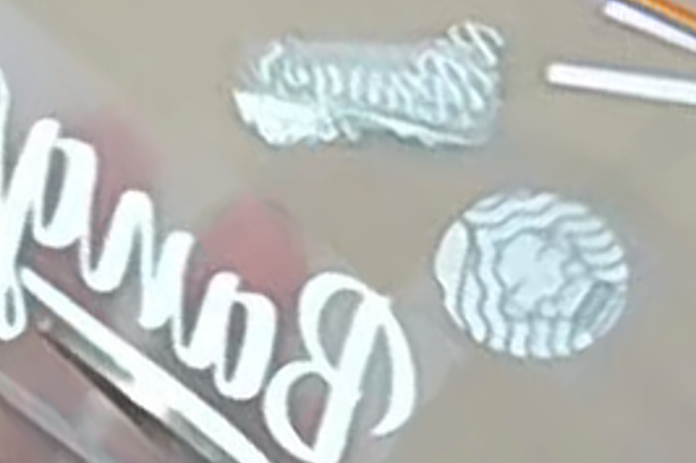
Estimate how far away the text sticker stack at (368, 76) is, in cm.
72.0
